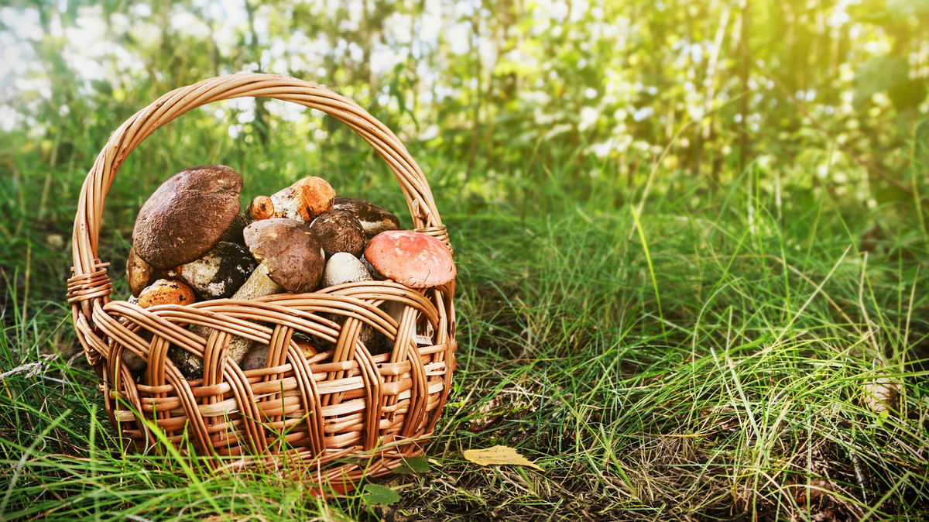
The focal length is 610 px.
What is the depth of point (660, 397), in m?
0.584
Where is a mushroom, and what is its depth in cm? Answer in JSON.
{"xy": [270, 275], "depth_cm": 44.4}
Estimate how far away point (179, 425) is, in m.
0.438
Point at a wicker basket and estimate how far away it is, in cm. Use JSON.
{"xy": [293, 389], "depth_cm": 44.1}
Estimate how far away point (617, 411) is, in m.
0.593
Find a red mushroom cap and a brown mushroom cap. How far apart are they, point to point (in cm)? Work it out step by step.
Red mushroom cap: pixel (410, 259), depth ~ 48.3 cm
Brown mushroom cap: pixel (186, 215), depth ~ 46.0 cm
Gap in the image plane ~ 16.9 cm
Depth gap = 48.3 - 46.0 = 2.3 cm
Distance = sqrt(gap in the image plane**2 + depth gap**2) = sqrt(16.9**2 + 2.3**2) = 17.1 cm
